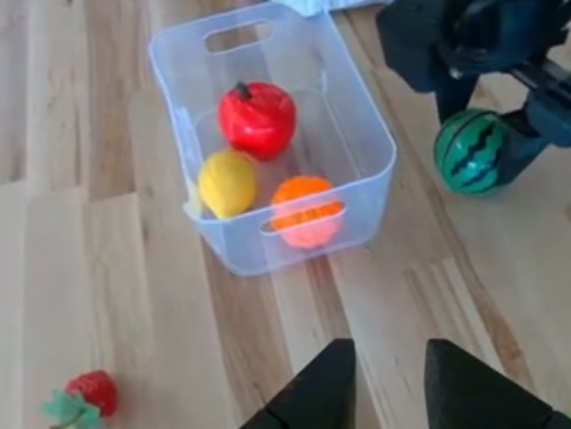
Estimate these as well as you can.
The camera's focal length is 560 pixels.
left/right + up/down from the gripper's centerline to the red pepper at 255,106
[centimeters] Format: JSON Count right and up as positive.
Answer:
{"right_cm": -8.1, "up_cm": 3.1}
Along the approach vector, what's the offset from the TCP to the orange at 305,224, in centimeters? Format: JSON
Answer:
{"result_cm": 24.9}
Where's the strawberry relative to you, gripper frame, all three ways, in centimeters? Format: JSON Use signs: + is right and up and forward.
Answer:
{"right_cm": -17.2, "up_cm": -13.2, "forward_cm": 18.7}
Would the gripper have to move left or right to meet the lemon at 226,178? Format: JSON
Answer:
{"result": "left"}
